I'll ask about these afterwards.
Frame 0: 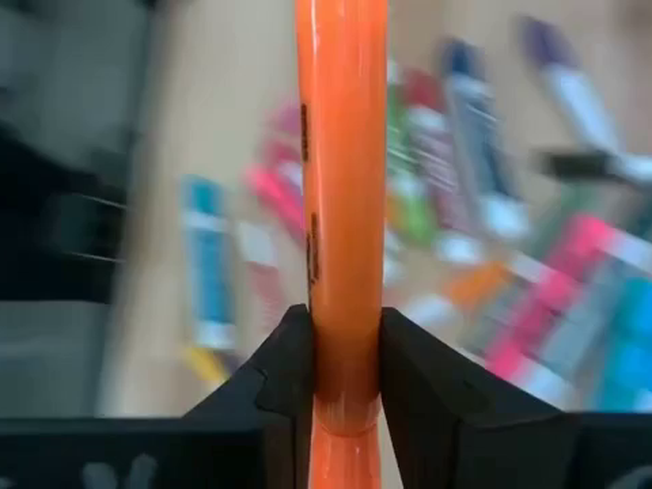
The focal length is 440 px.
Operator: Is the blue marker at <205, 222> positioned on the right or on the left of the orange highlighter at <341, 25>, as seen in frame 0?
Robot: Left.
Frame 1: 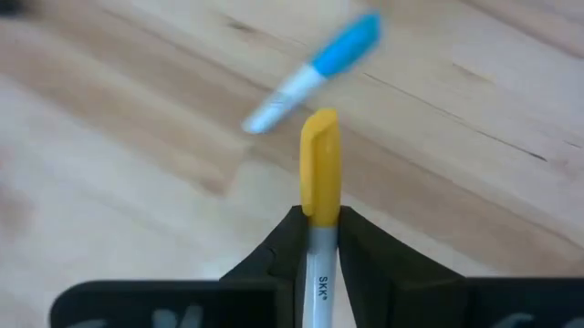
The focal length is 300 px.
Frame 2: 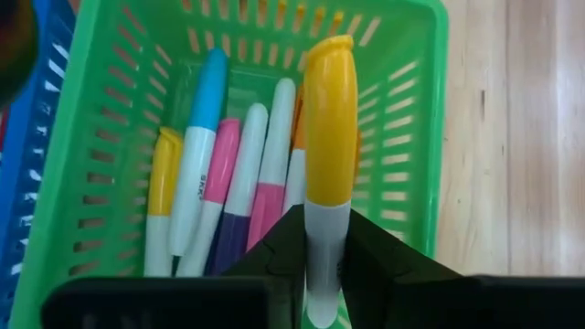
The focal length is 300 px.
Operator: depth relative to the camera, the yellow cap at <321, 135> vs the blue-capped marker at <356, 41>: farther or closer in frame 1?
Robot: Closer.
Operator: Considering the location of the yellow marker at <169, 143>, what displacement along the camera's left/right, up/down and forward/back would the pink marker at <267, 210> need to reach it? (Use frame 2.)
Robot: 1.6 inches left / 1.1 inches up / 0.2 inches back.
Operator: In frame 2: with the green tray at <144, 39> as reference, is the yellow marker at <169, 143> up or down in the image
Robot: Down.
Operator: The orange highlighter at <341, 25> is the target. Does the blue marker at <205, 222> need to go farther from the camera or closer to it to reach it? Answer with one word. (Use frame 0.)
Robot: Closer.
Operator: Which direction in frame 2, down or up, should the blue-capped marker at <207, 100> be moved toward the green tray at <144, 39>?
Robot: Up.
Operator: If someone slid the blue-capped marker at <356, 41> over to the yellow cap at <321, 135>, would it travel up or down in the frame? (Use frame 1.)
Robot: Down.
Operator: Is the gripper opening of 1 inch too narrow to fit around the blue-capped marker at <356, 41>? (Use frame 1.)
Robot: No.
